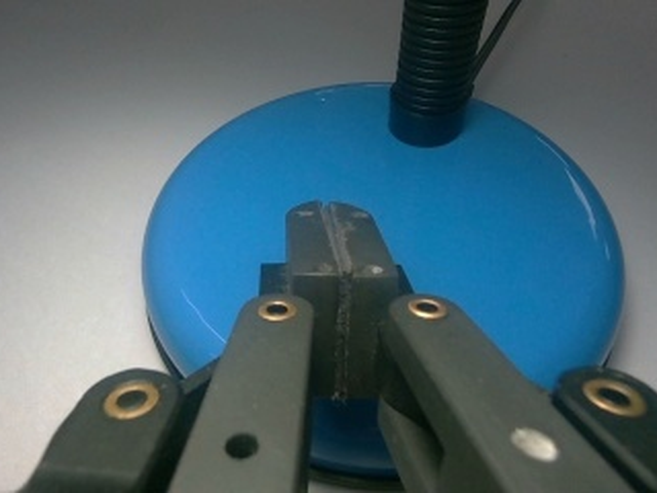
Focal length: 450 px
The distance between the lens and point (276, 354) is 2.4 in.
From the camera's viewpoint, the farther of point (378, 48) and point (329, 118) is point (378, 48).
Point (573, 216) is at a depth of 5.0 in.
